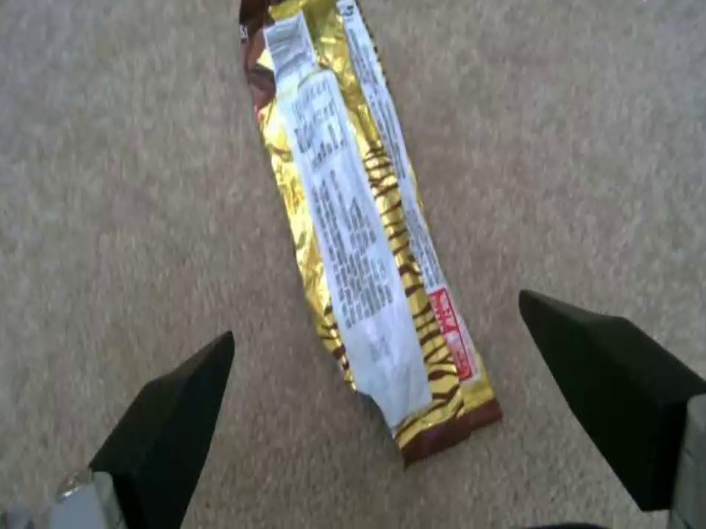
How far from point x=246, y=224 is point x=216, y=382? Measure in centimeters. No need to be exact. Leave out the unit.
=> 8
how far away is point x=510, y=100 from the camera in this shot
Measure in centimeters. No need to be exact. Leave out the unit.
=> 20
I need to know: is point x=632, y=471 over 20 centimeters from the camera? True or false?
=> false
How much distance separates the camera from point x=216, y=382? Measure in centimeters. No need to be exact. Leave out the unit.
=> 12
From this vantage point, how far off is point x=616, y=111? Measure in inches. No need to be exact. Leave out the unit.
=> 8
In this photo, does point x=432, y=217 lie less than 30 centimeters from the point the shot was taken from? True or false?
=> true
